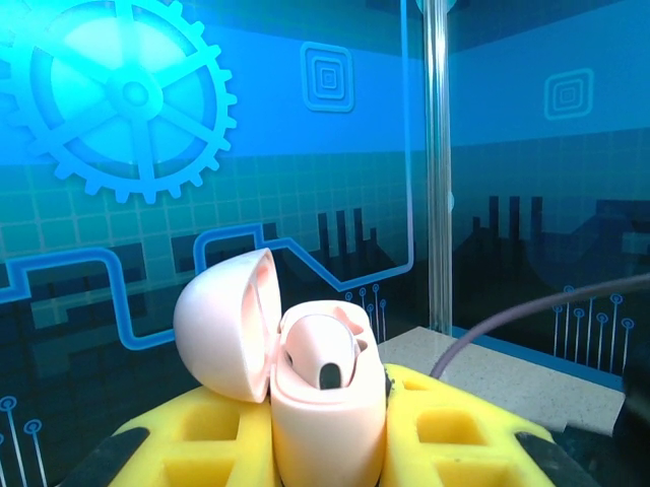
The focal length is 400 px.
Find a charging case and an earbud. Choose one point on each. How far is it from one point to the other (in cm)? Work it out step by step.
Charging case: at (231, 327), depth ≈ 6.2 cm
Earbud: at (321, 349), depth ≈ 6.3 cm
Difference in the image plane ≈ 1.5 cm
Depth difference = 6.3 - 6.2 = 0.1 cm
Distance = √(difference in the image plane² + depth difference²) = √(1.5² + 0.1²) = 1.5 cm
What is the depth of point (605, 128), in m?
0.632
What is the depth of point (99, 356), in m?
0.523
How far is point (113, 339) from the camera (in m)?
0.532
